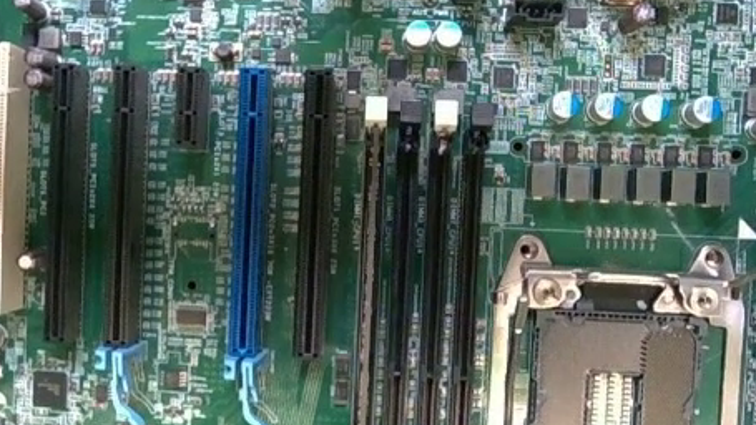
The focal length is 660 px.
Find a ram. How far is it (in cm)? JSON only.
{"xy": [371, 322], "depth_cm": 20.9}
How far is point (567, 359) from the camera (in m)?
0.205
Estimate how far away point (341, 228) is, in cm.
21.1
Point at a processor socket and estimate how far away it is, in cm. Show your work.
Position in the image: (612, 404)
Edges: (487, 402), (741, 414)
Size in pixels = sqrt((741 - 487)**2 + (414 - 402)**2) = 254 px
True size ~ 7.8 cm
Distance from the camera = focal length * true size / size in pixels = 660 * 7.8 / 254 = 20.3 cm
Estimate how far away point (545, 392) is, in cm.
20.5
